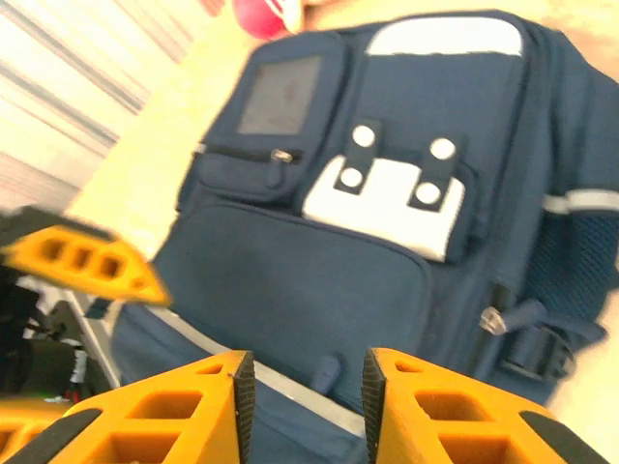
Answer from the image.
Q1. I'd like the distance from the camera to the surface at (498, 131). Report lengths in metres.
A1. 0.25m.

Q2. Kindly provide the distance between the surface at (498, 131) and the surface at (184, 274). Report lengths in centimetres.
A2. 26cm.

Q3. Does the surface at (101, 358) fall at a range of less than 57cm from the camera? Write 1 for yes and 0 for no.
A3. 1

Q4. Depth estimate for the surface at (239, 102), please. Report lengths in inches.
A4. 15in.

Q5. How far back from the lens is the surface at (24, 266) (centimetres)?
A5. 16cm.

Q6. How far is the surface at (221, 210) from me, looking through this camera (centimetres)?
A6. 33cm.

